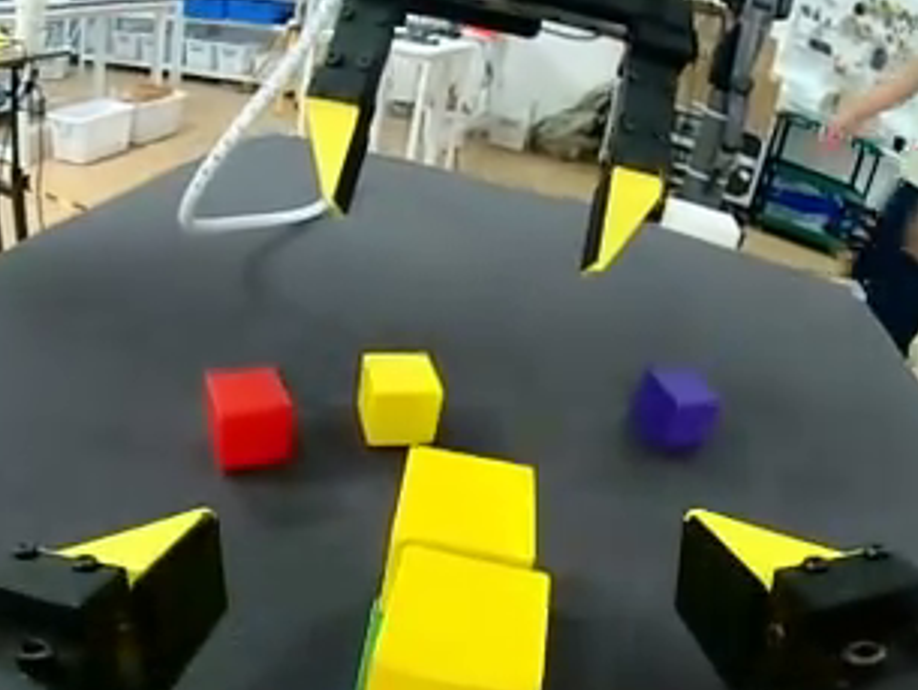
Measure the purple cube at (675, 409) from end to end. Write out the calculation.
Physical size ~ 4.4 cm
Edges: (659, 450), (691, 371)
Apparent size = sqrt((691 - 659)**2 + (450 - 371)**2) = 85 px
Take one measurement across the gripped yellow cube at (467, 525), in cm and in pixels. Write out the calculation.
Physical size ~ 3.1 cm
Edges: (392, 525), (534, 525)
Apparent size = 534 - 392 = 142 px
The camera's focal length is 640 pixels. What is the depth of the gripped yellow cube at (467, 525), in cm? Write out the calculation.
Depth = focal length * physical size / apparent size = 640 * 3.1 / 142 = 14.0 cm
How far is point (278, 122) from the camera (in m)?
3.58
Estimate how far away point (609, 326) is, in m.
0.42
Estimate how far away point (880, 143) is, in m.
3.69
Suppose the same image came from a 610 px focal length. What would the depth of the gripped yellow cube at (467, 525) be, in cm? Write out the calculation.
Depth = focal length * physical size / apparent size = 610 * 3.1 / 142 = 13.3 cm
